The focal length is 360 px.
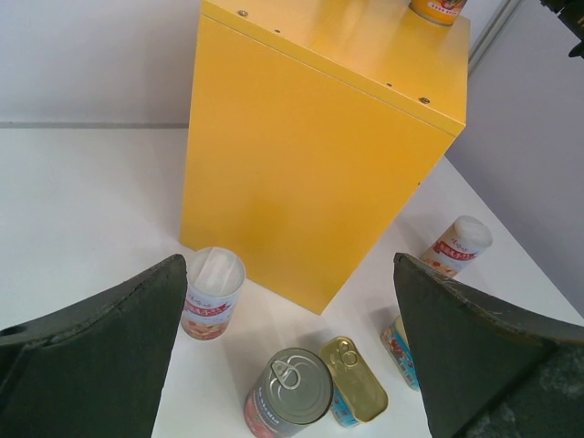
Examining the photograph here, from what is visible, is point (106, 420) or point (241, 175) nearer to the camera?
point (106, 420)

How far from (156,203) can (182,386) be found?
11.42 inches

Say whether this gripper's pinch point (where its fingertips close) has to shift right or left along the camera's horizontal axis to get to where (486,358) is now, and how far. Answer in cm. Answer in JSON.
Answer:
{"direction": "right", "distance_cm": 4.4}

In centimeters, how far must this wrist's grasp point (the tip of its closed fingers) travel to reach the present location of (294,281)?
35.5

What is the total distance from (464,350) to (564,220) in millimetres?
870

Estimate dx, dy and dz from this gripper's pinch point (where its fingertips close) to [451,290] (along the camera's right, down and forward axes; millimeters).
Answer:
(46, 1, -50)

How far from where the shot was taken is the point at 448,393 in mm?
97

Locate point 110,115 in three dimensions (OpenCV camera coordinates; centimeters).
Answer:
(-35.2, -20.0, 67.5)

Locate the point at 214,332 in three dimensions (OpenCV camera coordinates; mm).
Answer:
(-101, 143, 448)

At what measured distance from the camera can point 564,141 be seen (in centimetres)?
74.6

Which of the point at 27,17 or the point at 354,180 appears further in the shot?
the point at 27,17

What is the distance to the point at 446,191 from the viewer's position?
84.4 cm

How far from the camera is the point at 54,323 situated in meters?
0.081

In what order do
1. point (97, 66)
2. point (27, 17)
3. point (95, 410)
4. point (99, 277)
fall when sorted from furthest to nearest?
point (97, 66) → point (27, 17) → point (99, 277) → point (95, 410)

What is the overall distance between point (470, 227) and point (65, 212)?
62.5 centimetres

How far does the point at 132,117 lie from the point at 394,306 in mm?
604

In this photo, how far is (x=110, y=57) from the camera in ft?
1.950

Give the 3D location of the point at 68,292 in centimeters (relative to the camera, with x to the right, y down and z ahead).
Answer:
(-28.7, 9.3, 44.7)

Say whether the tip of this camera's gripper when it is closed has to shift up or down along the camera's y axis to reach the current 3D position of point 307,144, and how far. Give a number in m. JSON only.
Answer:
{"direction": "up", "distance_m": 0.091}

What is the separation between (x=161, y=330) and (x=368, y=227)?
0.959 feet

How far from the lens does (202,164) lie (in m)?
0.413

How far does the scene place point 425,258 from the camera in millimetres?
638

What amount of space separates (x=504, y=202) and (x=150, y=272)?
94.8 cm

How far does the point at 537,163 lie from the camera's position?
0.798 m

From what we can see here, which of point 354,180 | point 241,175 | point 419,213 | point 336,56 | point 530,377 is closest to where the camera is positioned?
point 530,377

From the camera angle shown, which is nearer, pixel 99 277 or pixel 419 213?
pixel 99 277

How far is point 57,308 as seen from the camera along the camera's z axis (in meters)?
0.432
